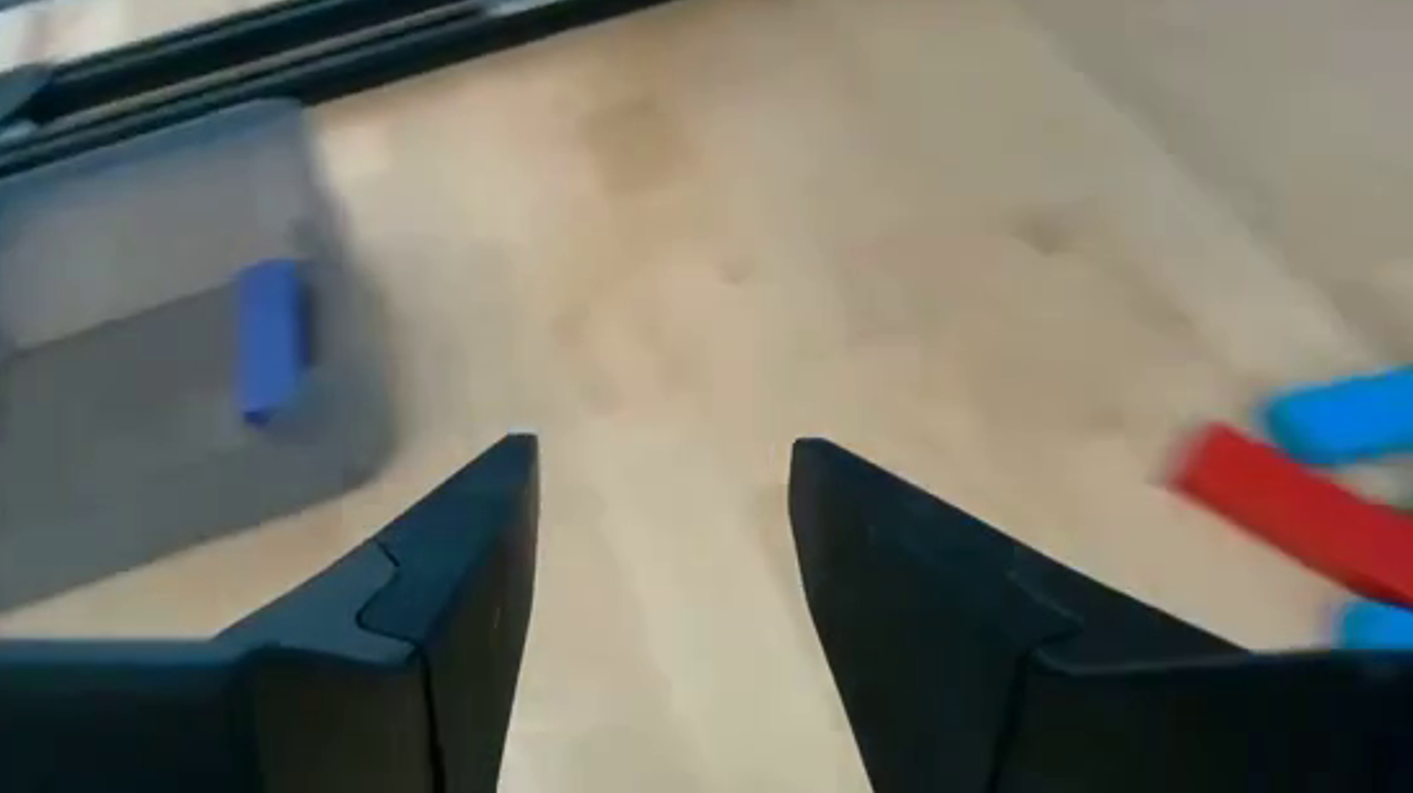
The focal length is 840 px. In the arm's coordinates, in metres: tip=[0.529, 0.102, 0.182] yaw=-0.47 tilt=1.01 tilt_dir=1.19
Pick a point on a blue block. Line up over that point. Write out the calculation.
Blue block: at (1342, 420)
Where the gripper would land: (716, 762)
Error right in the image ~ 0.216 m
Error up in the image ~ 0.094 m
Image right, in the arm's axes = (cos(yaw), sin(yaw)) = (cos(-0.47), sin(-0.47)) = (0.892, -0.453)
Image up, in the arm's axes = (-sin(yaw), cos(yaw)) = (0.453, 0.892)
Move = error right * image right + error up * image up = 0.216 * (0.892, -0.453) + 0.094 * (0.453, 0.892) = (0.235, -0.014) m
New position = tip + move = (0.529, 0.102) + (0.235, -0.014) = (0.764, 0.088) m
Length of the move = sqrt(0.235**2 + (-0.014)**2) = 0.235 m
Lined up before moving (within 0.02 m)? 0.235 >= 0.02, so no
